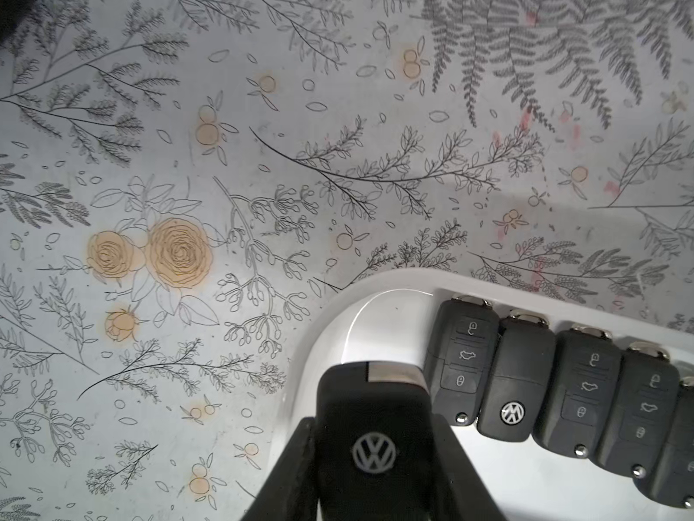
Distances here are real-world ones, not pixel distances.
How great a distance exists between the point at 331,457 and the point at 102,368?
0.188 m

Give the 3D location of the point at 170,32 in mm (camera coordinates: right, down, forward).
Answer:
(-95, -115, 166)

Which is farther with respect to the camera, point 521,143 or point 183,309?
point 183,309

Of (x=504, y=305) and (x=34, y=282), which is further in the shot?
(x=34, y=282)

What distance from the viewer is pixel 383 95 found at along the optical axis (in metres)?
0.159

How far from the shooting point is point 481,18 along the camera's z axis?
0.493 feet

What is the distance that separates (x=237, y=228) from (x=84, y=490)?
0.193 metres

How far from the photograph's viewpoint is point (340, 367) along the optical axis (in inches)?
3.32

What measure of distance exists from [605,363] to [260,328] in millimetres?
193

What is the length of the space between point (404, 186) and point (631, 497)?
227 mm

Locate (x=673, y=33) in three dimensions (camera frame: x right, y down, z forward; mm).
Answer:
(172, -112, 142)

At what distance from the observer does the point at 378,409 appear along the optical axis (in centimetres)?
7.5

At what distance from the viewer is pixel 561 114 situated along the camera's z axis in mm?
151

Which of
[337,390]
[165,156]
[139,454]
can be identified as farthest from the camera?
[139,454]

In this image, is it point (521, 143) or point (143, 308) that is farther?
point (143, 308)

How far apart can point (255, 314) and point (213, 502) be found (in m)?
0.122

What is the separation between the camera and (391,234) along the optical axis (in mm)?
167

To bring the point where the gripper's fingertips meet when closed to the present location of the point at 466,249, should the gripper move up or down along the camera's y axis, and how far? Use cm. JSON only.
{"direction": "up", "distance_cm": 5.7}

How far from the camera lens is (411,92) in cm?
15.8

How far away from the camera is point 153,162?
17.5 cm

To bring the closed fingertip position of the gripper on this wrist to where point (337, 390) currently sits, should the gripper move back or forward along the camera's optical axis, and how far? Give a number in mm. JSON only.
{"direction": "back", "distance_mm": 17}

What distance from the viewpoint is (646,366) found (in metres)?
0.145

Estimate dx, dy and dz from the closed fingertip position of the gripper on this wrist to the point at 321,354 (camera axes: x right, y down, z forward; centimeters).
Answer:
(-2.2, 0.2, 8.2)

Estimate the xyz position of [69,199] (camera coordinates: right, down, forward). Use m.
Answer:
(-0.160, -0.033, 0.182)

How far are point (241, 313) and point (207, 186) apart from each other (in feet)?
0.235

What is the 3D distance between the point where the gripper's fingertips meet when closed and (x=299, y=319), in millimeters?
91

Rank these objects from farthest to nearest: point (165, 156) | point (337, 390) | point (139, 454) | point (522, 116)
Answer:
point (139, 454) > point (165, 156) > point (522, 116) > point (337, 390)
